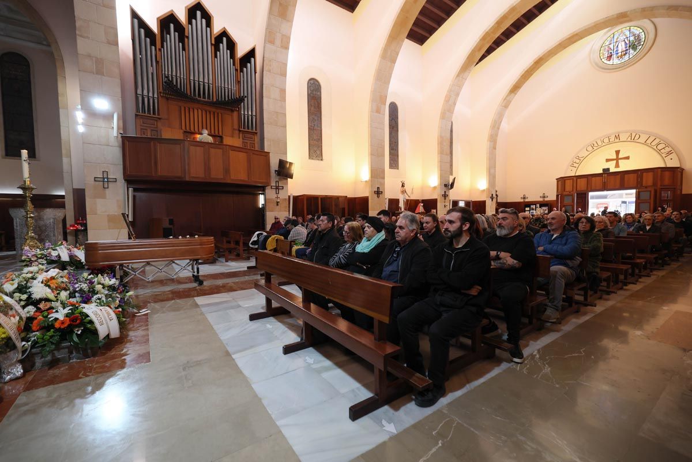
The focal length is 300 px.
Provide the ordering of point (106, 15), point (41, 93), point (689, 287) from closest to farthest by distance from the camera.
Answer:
point (689, 287)
point (106, 15)
point (41, 93)

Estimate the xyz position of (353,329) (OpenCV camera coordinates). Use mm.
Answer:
(56, 766, 2316)

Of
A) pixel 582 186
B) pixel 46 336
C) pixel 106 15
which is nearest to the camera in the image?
pixel 46 336

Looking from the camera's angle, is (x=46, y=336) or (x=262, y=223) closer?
(x=46, y=336)

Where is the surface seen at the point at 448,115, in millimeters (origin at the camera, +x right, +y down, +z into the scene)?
(4945, -5554, 14289)

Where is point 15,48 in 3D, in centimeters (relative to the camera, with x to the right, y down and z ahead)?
(-1142, -631, 1029)

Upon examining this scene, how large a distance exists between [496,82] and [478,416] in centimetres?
1869

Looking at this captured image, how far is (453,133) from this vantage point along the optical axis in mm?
17016

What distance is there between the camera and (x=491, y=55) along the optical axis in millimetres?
16578

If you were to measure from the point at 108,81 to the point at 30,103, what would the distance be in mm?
6672

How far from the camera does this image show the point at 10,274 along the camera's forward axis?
3047 millimetres

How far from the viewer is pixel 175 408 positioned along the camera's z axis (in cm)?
200

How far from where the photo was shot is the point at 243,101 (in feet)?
29.6

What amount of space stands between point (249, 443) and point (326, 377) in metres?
0.80

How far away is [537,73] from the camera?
54.6 ft

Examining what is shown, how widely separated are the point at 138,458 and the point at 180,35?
33.1ft

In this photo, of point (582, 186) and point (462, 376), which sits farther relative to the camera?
point (582, 186)

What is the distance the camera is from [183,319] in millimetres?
3635

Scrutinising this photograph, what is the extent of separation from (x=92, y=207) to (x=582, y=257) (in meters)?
9.65

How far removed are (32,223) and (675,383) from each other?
7967 mm

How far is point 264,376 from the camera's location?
240 centimetres

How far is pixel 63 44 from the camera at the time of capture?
8586 mm

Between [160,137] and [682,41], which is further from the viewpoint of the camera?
[682,41]
